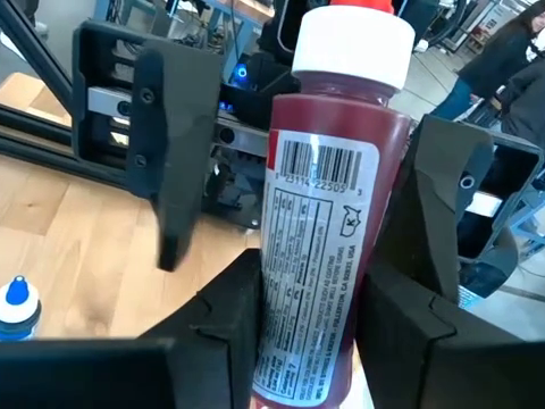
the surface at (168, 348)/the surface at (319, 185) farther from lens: the surface at (319, 185)
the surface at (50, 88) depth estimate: 0.41 m
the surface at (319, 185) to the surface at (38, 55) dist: 0.43 m
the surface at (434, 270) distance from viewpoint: 0.09 m
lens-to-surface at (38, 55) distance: 0.39 m
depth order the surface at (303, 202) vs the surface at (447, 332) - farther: the surface at (303, 202)
